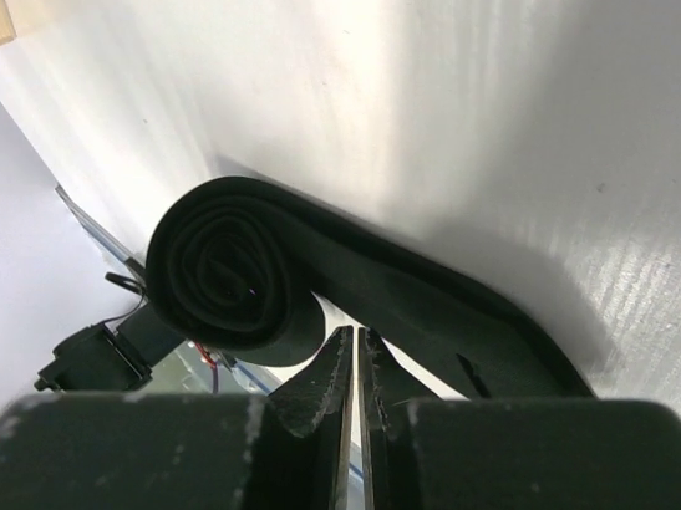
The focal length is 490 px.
distance from camera to the coil @ [234, 274]? In cm, please.
About 21.5 cm

From this vantage point, how far off is point [638, 213]? In cm, please.
About 9.2 cm

I need the depth offset of point [413, 192] relative to point [563, 274], please. In cm, please.
About 2.4 cm

